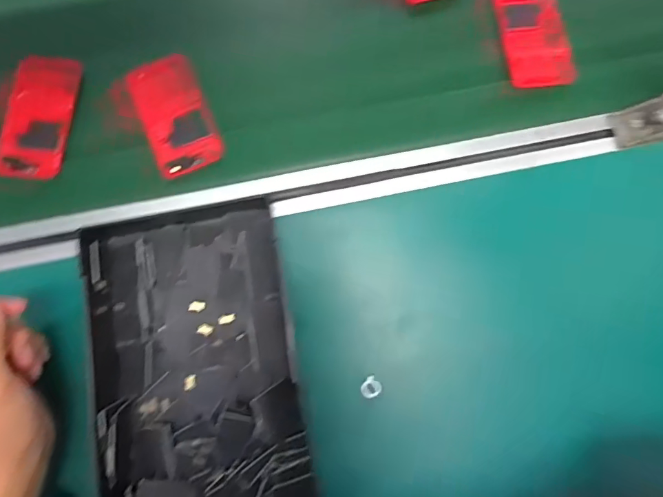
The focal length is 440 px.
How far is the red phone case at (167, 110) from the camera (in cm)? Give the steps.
Endpoints: (151, 62), (197, 171)
True span: about 11.7 cm
Span in the image = sqrt((197 - 151)^2 + (171 - 62)^2) = 118 px
Depth = focal length * true span / span in the image = 440 * 11.7 / 118 = 43.6 cm
